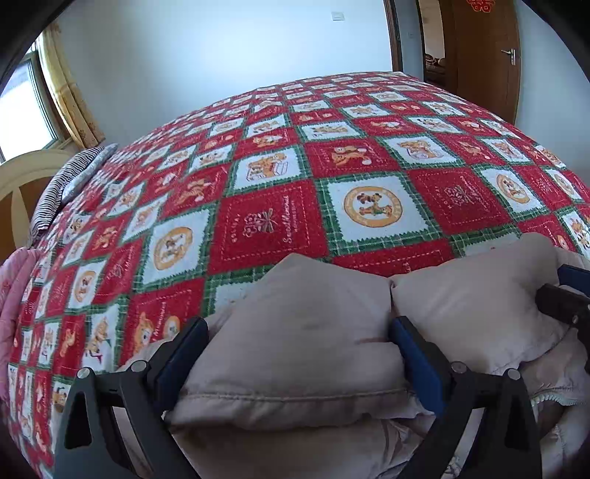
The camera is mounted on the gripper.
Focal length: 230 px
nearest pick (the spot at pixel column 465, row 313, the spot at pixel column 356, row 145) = spot at pixel column 465, row 313
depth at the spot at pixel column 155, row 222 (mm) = 241
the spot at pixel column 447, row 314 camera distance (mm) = 91
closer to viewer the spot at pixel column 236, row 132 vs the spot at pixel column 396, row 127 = spot at pixel column 396, row 127
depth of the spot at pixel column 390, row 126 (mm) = 291
